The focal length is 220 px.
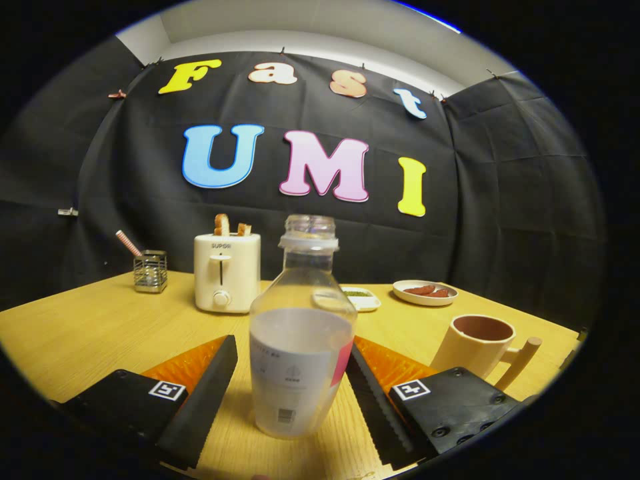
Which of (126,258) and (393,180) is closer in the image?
(126,258)

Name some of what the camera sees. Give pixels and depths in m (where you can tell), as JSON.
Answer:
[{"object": "wire holder", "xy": [150, 270]}, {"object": "beige cup", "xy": [478, 343]}, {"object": "wooden table", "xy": [95, 333]}, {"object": "small white dish", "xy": [363, 299], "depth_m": 0.517}, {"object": "clear plastic bottle", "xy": [301, 347]}, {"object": "cream toaster", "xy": [227, 272], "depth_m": 0.357}]

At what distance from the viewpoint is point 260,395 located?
10.2 centimetres

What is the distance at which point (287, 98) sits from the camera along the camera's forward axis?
0.766 meters

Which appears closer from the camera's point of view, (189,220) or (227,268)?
(227,268)

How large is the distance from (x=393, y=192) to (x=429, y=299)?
0.579 metres

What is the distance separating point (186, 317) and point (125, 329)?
0.407 feet

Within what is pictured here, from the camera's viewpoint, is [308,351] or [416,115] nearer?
[308,351]

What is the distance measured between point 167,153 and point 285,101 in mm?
555

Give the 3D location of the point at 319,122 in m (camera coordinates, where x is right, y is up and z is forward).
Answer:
(0.014, 0.575, 0.807)

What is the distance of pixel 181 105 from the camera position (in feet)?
2.036

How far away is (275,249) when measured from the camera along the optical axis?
744mm

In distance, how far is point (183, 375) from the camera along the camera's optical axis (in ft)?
0.239

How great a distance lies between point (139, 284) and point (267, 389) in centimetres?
48.5

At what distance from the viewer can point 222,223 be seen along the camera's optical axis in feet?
1.414

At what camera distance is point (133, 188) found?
57.0cm

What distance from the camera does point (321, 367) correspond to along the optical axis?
0.320 feet

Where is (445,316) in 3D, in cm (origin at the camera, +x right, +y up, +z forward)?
(30.5, -20.1, 43.1)
